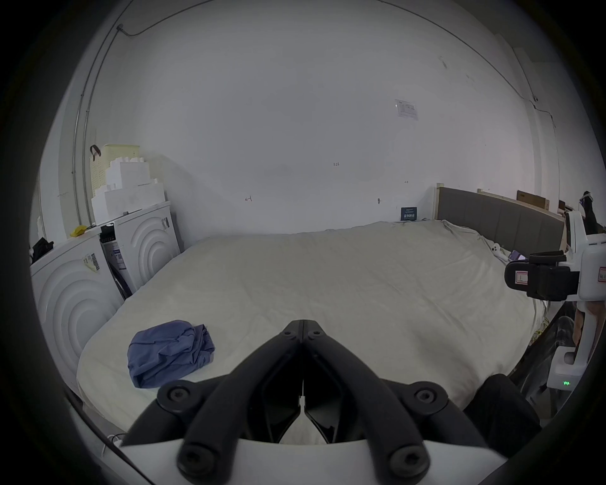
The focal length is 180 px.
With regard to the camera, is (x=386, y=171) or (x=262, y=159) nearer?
(x=262, y=159)

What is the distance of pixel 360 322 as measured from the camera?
1.431 feet

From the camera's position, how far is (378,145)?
3.819 ft

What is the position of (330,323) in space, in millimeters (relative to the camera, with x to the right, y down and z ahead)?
(73, 215, 445)

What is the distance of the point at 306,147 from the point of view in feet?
3.731

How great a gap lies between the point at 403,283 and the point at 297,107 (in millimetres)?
1254

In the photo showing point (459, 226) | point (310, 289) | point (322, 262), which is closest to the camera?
point (310, 289)

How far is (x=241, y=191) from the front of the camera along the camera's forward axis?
1.195 metres

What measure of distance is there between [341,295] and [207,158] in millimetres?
1249

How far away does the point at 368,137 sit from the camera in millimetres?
1140

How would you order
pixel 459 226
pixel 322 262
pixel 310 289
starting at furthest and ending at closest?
pixel 459 226 > pixel 322 262 > pixel 310 289

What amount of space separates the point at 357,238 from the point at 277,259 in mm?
505

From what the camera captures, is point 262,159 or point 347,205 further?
point 347,205

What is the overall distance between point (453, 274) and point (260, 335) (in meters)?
0.752

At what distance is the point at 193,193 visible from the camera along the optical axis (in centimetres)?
115.7

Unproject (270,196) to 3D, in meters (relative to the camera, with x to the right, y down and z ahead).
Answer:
(-0.233, -0.330, 1.230)

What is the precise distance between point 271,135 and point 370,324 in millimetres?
1231

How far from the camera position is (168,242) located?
1.015 meters

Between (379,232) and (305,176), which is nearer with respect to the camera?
(379,232)

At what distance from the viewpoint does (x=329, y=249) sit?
906mm

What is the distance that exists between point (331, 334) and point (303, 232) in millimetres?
889

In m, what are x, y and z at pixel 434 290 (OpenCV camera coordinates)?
(0.459, 0.167, 0.505)

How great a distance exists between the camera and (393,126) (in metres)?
1.112
